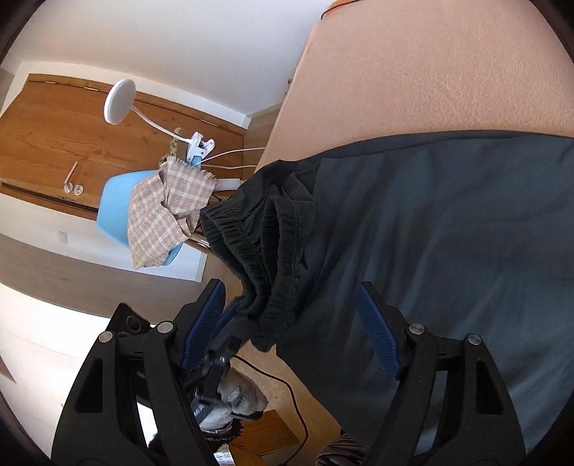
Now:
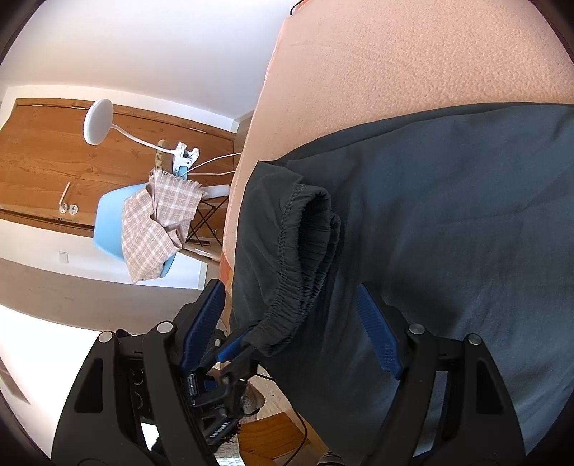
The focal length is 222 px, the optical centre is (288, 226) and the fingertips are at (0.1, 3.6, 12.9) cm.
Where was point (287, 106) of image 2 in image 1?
[319, 108]
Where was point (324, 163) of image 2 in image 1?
[354, 167]
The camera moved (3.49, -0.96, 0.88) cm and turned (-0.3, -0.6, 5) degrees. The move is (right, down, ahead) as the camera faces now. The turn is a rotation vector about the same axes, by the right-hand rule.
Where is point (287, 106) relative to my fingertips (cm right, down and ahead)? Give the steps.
Same point in image 1: (319, 108)
Lens distortion: too large to triangulate
Depth ≈ 28.2 cm
Right of the camera ≈ -0.1 cm
Down from the camera ≈ -17.0 cm
From the fingertips = (right, down, depth) - fingertips = (-0.1, -17.0, 28.2) - (0.1, 3.6, 12.9) = (-0.2, -20.6, 15.3) cm
Is that point where the fingertips would close? no
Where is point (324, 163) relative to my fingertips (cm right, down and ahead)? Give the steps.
Same point in image 1: (354, 167)
Lens distortion: too large to triangulate
Depth ≈ 17.9 cm
Right of the camera ≈ 3.0 cm
Down from the camera ≈ -5.2 cm
From the fingertips = (right, down, depth) - fingertips = (3.0, -5.2, 17.9) - (0.1, 3.6, 12.9) = (2.9, -8.8, 5.0) cm
Is that point where the fingertips would close? no
